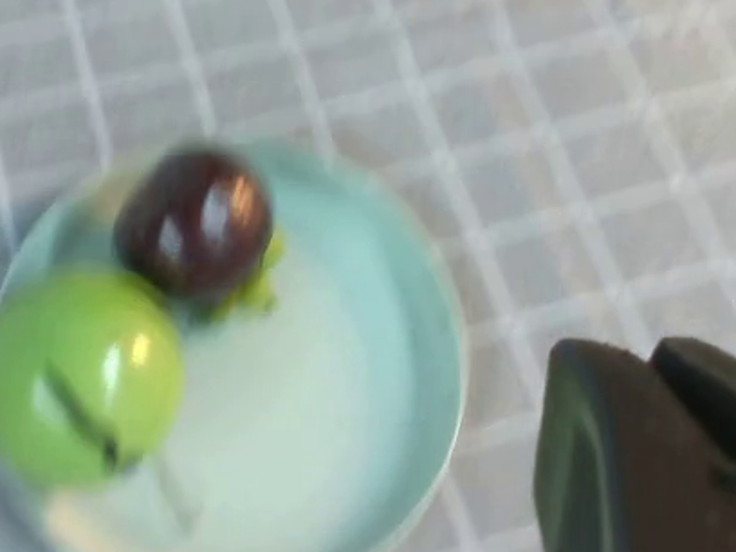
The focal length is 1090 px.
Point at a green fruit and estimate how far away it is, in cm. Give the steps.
Location: (78, 372)
Edges: (78, 271), (78, 486)
Apparent size = 486 - 271 = 215 px
True size ≈ 7.5 cm
Distance = focal length * true size / apparent size = 1090 * 7.5 / 215 = 38.0 cm
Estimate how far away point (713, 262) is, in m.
0.465
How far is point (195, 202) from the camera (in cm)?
40.5
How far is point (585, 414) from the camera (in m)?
0.098
